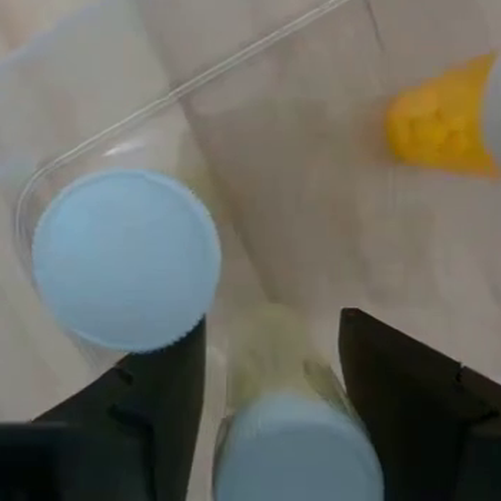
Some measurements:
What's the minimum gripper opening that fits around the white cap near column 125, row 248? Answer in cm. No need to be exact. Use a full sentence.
For the white cap near column 125, row 248, the width is 2 centimeters.
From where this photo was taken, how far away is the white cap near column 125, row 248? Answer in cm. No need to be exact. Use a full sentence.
The white cap near column 125, row 248 lies at roughly 6 centimeters from the camera.
